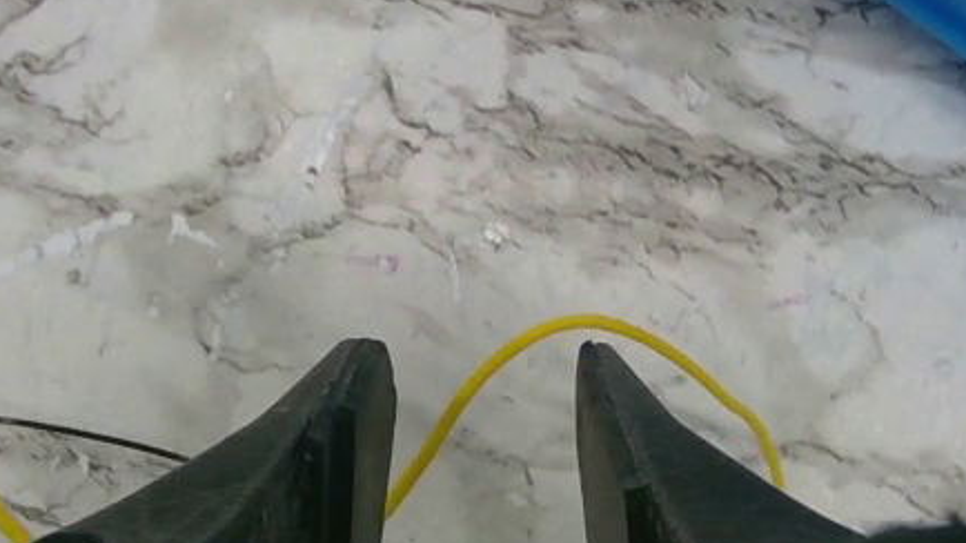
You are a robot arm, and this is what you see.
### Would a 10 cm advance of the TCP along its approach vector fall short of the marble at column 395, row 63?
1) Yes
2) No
1

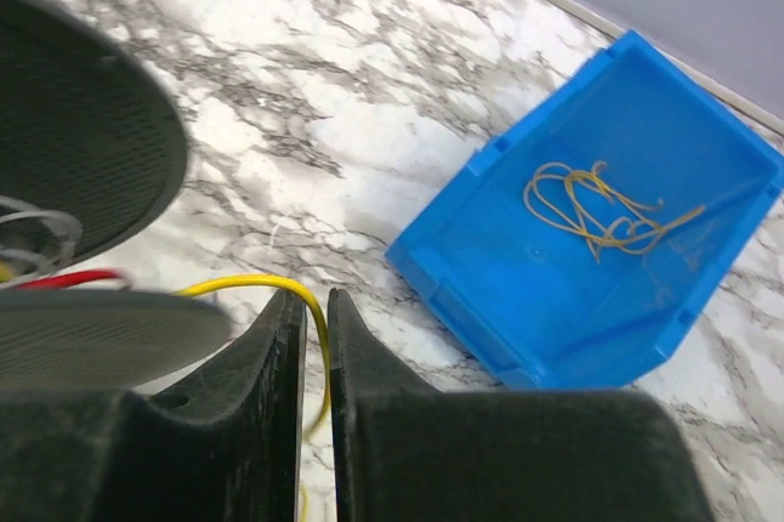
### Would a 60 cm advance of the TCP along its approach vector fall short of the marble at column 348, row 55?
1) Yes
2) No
2

